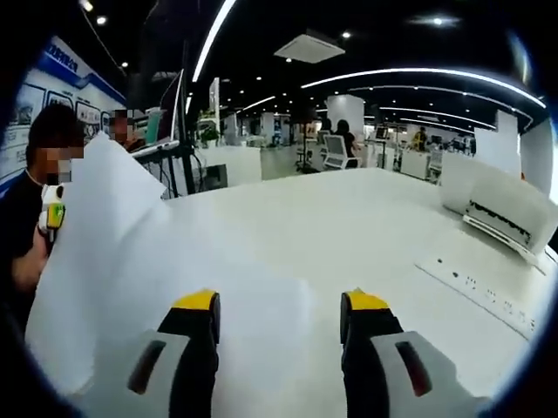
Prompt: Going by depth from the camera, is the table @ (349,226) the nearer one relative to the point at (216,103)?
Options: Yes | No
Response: Yes

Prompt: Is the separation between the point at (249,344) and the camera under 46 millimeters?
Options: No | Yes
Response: No

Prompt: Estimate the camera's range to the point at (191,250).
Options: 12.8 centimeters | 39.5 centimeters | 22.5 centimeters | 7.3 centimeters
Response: 22.5 centimeters

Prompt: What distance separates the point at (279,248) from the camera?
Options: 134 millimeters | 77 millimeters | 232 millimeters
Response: 232 millimeters

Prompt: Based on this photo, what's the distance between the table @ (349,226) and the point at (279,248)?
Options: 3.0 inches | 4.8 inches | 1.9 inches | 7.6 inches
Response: 4.8 inches

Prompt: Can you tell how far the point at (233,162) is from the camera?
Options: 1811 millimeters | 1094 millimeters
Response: 1811 millimeters

